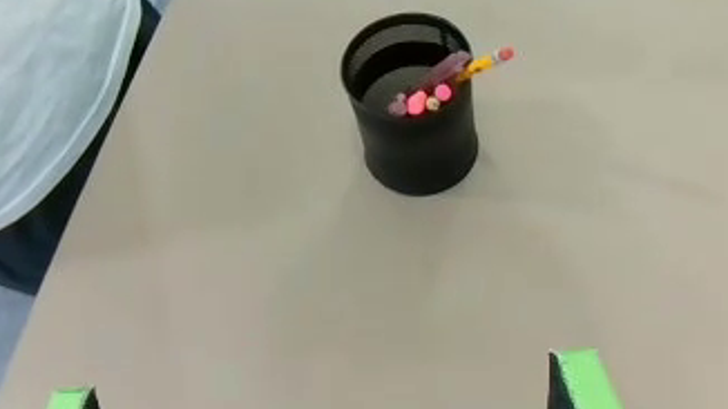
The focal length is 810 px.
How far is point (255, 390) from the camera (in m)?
0.518
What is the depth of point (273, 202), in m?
0.586
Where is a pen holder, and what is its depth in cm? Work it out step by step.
Pixel: (418, 155)
Opposite edges: (402, 14), (416, 192)
Apparent span = √((416 − 402)² + (192 − 14)²) = 179 px
Actual span ≈ 12.1 cm
Distance from the camera = focal length × actual span / apparent span = 810 × 12.1 / 179 = 54.8 cm
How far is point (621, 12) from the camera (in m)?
0.608
